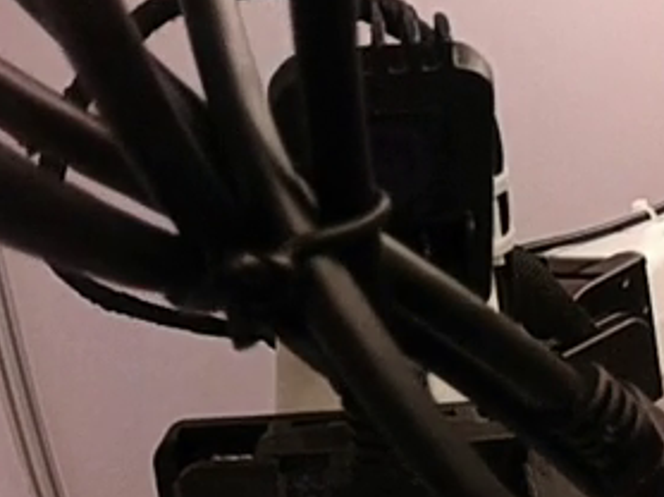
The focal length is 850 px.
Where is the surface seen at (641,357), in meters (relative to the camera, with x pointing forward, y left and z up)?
(0.275, -0.106, -0.037)

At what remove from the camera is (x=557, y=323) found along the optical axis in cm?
25.6

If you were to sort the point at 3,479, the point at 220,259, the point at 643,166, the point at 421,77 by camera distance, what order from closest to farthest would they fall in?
the point at 220,259
the point at 421,77
the point at 643,166
the point at 3,479

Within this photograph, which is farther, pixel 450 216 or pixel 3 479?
pixel 3 479

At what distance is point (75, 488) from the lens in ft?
3.10

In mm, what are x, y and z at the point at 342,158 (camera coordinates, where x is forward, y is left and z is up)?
(69, -1, 7)

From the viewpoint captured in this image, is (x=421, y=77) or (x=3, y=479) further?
(x=3, y=479)

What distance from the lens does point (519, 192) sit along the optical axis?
0.72 m

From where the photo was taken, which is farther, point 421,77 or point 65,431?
point 65,431

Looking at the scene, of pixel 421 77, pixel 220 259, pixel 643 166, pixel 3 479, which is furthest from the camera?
pixel 3 479

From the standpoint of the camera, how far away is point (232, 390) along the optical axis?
2.787ft

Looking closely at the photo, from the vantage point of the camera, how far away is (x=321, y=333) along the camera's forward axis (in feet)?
0.22

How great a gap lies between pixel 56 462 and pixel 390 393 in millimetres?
971

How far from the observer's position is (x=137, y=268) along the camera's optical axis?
0.06 meters

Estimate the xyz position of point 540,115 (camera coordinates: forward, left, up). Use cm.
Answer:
(70.5, -17.8, 11.5)

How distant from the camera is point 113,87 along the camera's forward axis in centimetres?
6.3

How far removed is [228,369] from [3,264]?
0.29 meters

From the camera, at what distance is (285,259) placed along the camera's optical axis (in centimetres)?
6.7

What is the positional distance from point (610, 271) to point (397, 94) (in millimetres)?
178

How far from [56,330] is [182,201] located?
90.0 cm

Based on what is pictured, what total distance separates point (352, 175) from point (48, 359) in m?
0.92

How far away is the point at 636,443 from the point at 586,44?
668 mm

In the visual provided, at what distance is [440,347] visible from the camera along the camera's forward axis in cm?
7.1
